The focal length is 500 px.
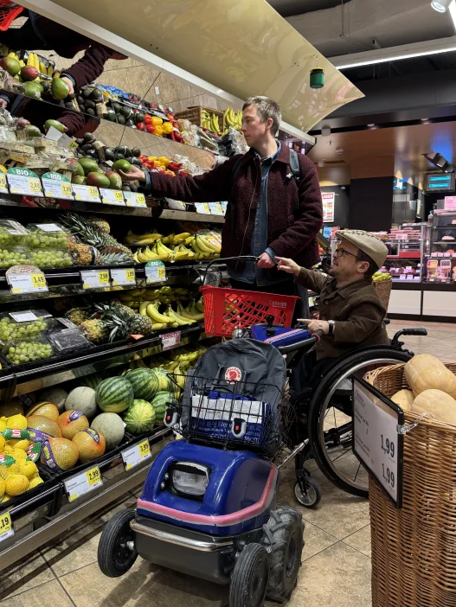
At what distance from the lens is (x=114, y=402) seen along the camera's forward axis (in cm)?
256

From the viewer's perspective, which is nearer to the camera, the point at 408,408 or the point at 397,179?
the point at 408,408

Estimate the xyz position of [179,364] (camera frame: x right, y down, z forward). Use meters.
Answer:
(-0.33, 0.41, 3.37)

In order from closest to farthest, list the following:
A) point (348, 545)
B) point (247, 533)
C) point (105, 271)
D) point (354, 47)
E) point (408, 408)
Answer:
1. point (408, 408)
2. point (247, 533)
3. point (348, 545)
4. point (105, 271)
5. point (354, 47)

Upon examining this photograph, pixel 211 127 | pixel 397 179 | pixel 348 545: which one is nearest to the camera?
pixel 348 545

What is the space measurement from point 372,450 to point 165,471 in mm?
707

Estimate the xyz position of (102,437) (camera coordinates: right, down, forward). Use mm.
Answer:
(-596, 639, 2381)

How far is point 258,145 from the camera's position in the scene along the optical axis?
9.18 feet

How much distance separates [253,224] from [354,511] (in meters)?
1.59

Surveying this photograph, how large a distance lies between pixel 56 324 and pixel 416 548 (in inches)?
77.8

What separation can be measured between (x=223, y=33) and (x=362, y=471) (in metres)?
2.69

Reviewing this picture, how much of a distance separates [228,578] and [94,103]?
264 centimetres

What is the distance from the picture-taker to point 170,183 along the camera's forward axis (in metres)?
3.01

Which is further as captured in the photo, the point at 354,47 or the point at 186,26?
the point at 354,47

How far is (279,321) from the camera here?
243cm

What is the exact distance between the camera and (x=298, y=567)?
6.04ft

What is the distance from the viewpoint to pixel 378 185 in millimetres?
16027

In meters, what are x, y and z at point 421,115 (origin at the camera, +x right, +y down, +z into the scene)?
(4.06, -3.95, 10.43)

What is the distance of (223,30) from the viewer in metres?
2.95

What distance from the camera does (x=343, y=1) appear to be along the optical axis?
343 inches

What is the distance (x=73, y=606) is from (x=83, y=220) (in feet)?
6.28

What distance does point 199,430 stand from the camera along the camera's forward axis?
1.85 m
